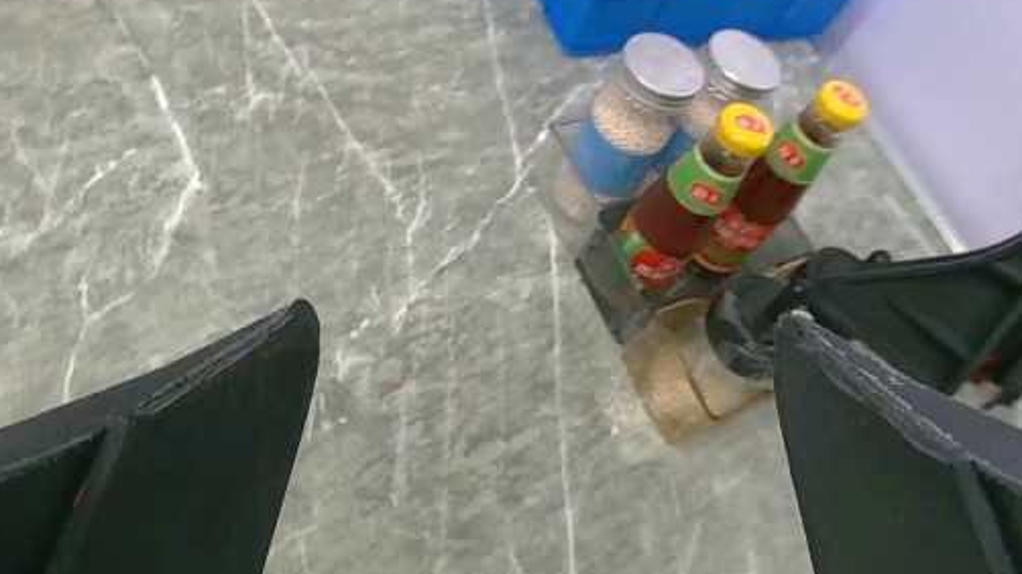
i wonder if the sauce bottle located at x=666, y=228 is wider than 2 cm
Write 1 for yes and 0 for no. 1
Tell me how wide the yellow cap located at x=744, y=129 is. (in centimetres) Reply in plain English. Best guess: 3.1 cm.
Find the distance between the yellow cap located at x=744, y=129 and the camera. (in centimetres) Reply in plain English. 44.7 cm, roughly.
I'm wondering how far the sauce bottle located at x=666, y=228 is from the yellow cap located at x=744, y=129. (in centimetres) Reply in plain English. approx 9.1 cm
